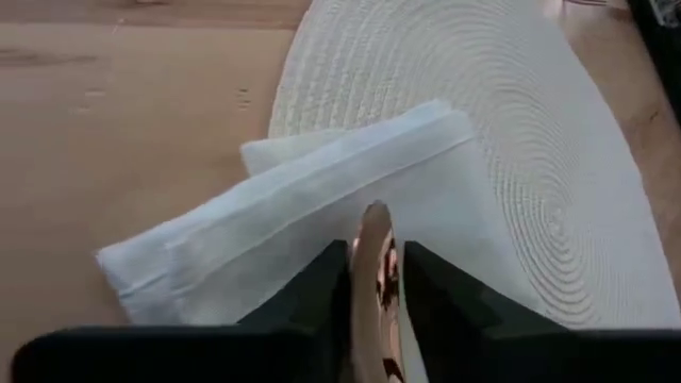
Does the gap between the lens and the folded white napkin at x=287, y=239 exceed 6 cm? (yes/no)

Yes.

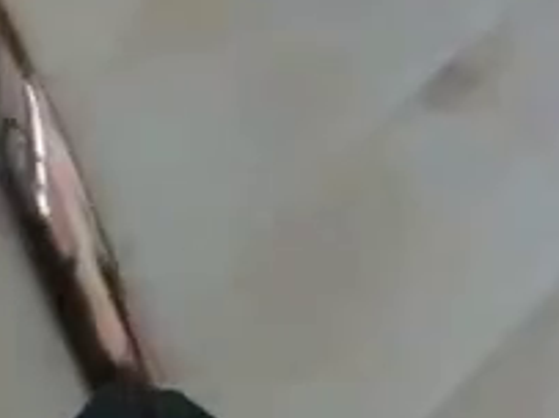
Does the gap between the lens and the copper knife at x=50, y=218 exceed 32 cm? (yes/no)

No.

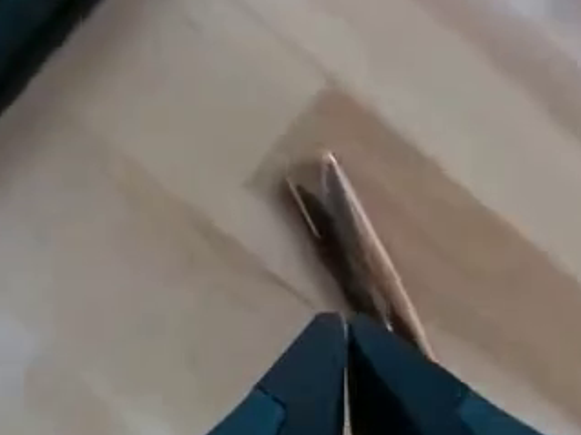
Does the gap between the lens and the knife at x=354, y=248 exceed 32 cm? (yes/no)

No.

